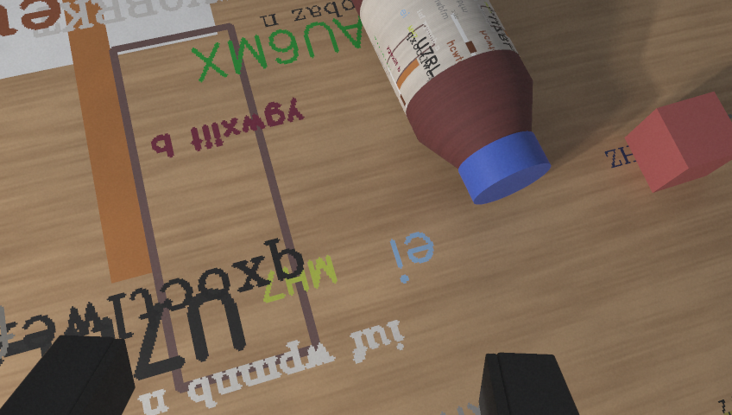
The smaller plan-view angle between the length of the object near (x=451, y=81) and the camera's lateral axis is 68 deg.
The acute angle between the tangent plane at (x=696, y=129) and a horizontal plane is 0 deg.
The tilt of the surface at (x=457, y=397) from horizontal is 0 deg.
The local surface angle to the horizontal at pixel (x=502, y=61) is 19 deg.
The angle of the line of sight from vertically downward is 20 deg.
